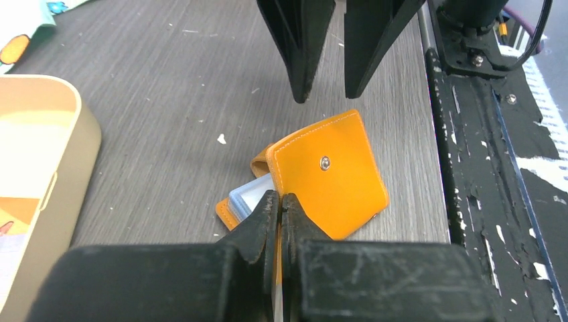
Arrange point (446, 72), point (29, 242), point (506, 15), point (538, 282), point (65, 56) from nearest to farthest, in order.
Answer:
1. point (29, 242)
2. point (538, 282)
3. point (65, 56)
4. point (446, 72)
5. point (506, 15)

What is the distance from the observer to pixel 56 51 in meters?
0.285

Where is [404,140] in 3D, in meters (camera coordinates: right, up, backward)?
(0.110, 0.020, -0.263)

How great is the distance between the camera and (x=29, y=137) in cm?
22.4

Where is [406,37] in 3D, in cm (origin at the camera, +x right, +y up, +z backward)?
(14.9, 15.3, -35.0)

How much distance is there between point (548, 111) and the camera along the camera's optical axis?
29.6 centimetres

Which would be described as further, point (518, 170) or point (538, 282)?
point (518, 170)

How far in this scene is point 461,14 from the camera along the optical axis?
33.6 centimetres

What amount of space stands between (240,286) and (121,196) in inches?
8.00

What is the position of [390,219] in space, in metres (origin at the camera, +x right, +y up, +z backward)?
(0.082, -0.043, -0.221)

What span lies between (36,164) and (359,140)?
9.31 inches

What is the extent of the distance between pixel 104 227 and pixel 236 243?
0.538 ft

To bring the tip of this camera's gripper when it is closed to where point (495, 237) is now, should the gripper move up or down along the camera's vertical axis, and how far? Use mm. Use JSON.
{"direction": "down", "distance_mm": 39}

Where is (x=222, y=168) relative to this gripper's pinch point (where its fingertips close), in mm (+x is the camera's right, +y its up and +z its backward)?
(-46, 14, -83)

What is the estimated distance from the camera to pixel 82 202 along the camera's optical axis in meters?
0.198

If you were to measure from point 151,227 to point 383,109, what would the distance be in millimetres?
228

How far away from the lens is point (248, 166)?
235 millimetres

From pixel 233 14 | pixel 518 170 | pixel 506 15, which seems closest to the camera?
pixel 518 170

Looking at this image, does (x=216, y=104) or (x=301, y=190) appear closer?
(x=301, y=190)

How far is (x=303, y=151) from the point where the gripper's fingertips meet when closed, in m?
0.029

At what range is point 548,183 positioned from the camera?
0.809 feet

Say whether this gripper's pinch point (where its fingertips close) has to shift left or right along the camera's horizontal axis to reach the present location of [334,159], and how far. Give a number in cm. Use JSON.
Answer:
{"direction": "right", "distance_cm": 3.4}

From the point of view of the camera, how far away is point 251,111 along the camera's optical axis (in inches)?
10.48

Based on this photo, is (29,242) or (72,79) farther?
(72,79)

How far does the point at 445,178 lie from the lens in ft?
0.824

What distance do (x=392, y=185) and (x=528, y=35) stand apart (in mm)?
316

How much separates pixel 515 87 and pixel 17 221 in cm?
45.9
